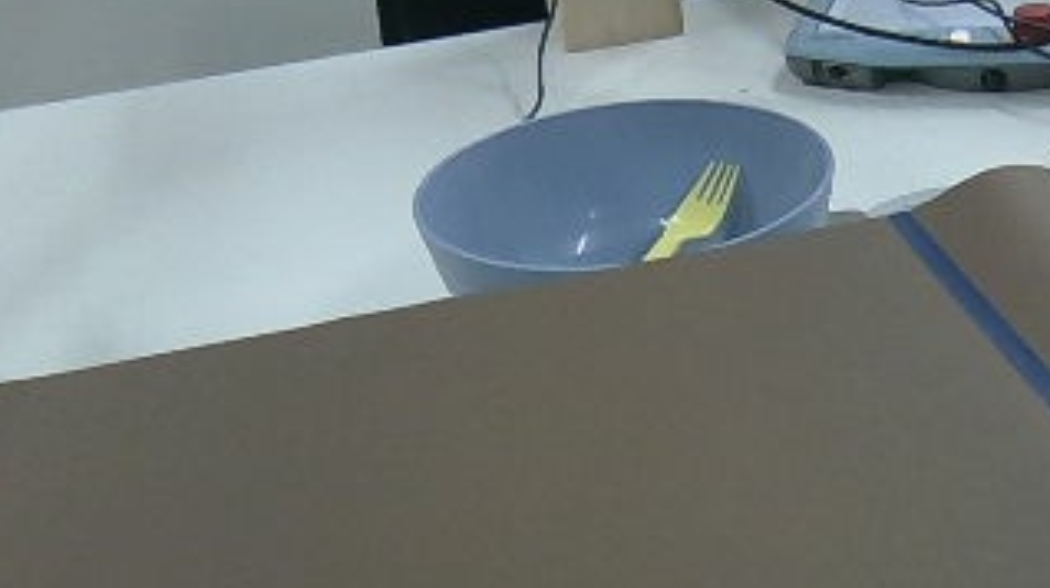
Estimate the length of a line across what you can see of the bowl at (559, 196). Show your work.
Actual size: about 19.6 cm
Opposite edges: (416, 223), (828, 144)
Size in pixels = sqrt((828 - 416)^2 + (223 - 144)^2) = 420 px
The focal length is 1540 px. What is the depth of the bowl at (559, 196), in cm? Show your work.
Distance = focal length * actual size / size in pixels = 1540 * 19.6 / 420 = 71.9 cm
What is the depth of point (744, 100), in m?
1.045
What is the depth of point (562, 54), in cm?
115.7
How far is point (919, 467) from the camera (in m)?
0.487
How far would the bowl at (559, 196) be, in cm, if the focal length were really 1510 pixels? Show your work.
Distance = focal length * actual size / size in pixels = 1510 * 19.6 / 420 = 70.5 cm
